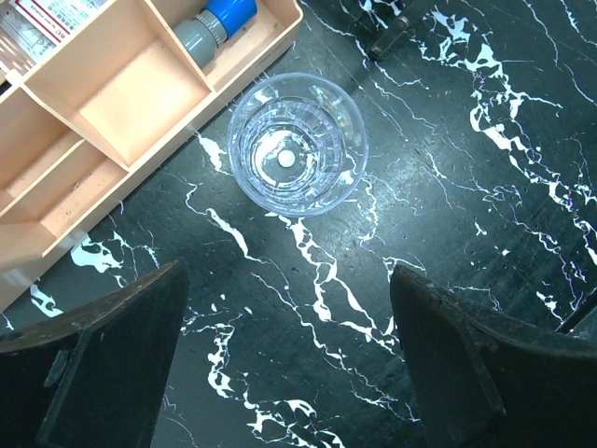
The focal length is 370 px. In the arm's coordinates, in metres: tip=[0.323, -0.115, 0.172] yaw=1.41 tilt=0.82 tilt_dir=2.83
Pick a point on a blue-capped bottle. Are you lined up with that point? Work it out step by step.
Blue-capped bottle: pixel (222, 18)
Going straight down, the gripper lands at: (260, 236)
Error right in the picture ≈ -0.029 m
Error up in the picture ≈ 0.158 m
Picture right, in the arm's axes = (cos(yaw), sin(yaw)) = (cos(1.41), sin(1.41)) = (0.160, 0.987)
Picture up, in the arm's axes = (-sin(yaw), cos(yaw)) = (-0.987, 0.160)
Move = error right × picture right + error up × picture up = -0.029 × (0.160, 0.987) + 0.158 × (-0.987, 0.160) = (-0.161, -0.003) m
New position = tip + move = (0.323, -0.115) + (-0.161, -0.003) = (0.162, -0.118) m
Length of the move = √((-0.161)² + (-0.003)²) = 0.161 m
Lined up (within 0.02 m)? 0.161 ≥ 0.02, so no
